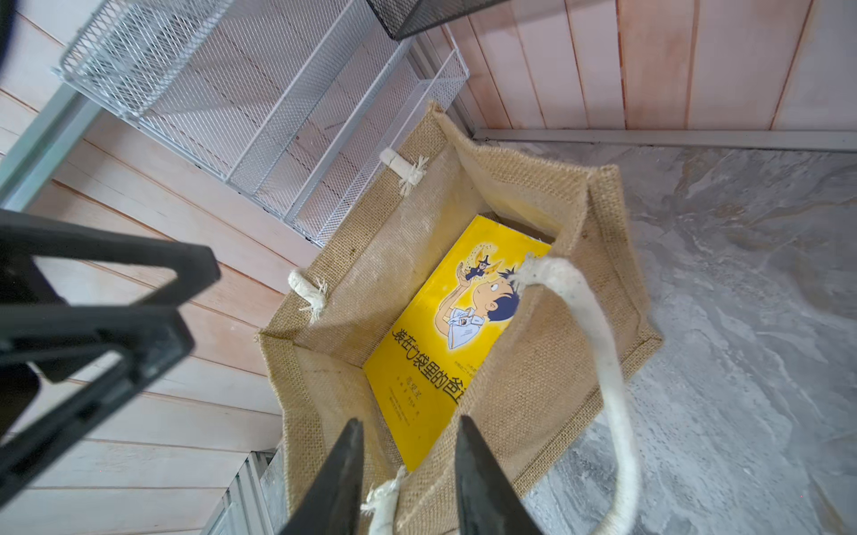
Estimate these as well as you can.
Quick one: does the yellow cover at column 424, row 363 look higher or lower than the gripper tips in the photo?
In the photo, the yellow cover at column 424, row 363 appears higher than the gripper tips.
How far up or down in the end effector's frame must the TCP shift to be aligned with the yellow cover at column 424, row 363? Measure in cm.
You'd move 12.1 centimeters down.
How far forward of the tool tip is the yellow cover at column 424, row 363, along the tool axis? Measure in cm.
About 15.7 centimeters.
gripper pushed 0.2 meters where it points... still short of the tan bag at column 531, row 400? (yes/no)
No
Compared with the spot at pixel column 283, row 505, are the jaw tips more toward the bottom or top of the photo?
The jaw tips are nearer the top of the photo than the spot at pixel column 283, row 505.
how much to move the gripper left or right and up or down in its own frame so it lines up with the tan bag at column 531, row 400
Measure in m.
Shift 0.081 meters to the right and 0.082 meters down.
